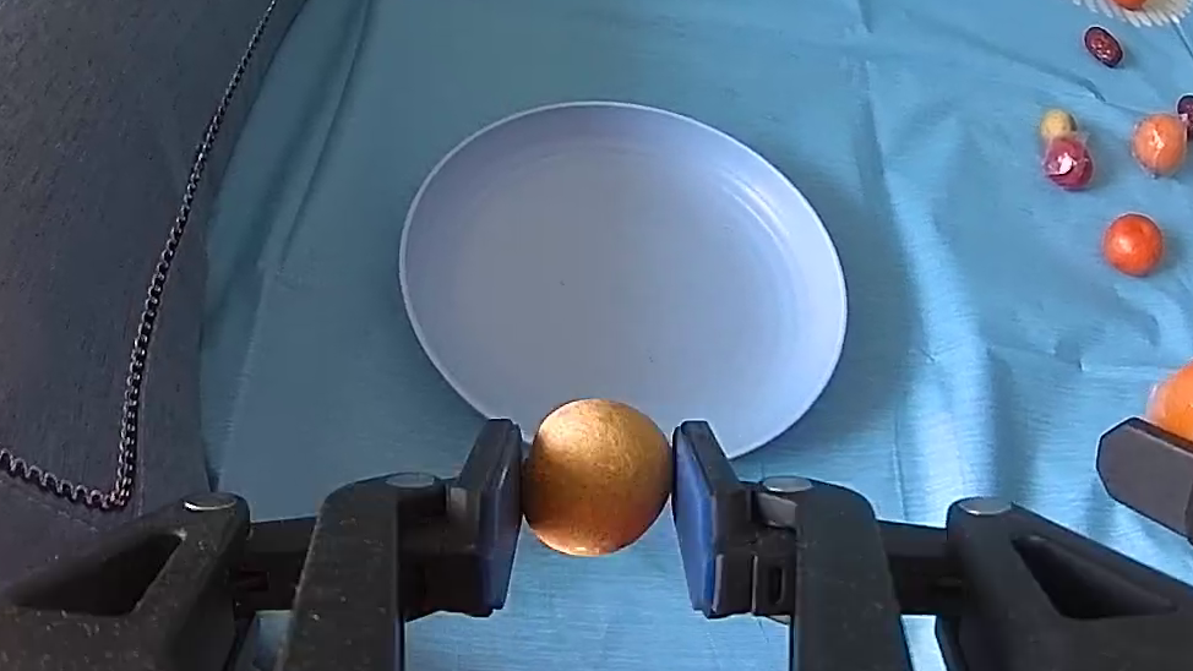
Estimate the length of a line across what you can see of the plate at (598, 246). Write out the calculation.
Real size ~ 20.0 cm
Edges: (399, 254), (845, 295)
Apparent size = sqrt((845 - 399)**2 + (295 - 254)**2) = 448 px
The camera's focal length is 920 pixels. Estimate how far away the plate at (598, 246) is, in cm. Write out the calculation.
Depth = focal length * real size / apparent size = 920 * 20.0 / 448 = 41.1 cm
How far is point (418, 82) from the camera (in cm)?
47.1
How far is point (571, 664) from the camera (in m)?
0.311
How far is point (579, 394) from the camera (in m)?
0.376
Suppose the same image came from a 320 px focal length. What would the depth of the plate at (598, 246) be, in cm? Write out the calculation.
Depth = focal length * real size / apparent size = 320 * 20.0 / 448 = 14.3 cm
